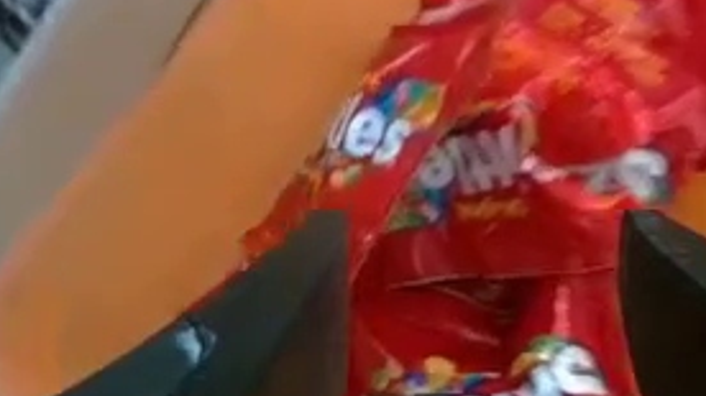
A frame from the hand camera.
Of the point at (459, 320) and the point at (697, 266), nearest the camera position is the point at (697, 266).
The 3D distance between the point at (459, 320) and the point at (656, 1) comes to 8cm.
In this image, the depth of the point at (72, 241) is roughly 17cm.
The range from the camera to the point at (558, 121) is 17cm.
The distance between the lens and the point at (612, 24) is 18cm.
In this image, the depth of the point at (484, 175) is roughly 18cm.
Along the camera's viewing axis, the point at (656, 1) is 18cm out.
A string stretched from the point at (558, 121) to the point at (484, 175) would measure 2cm.
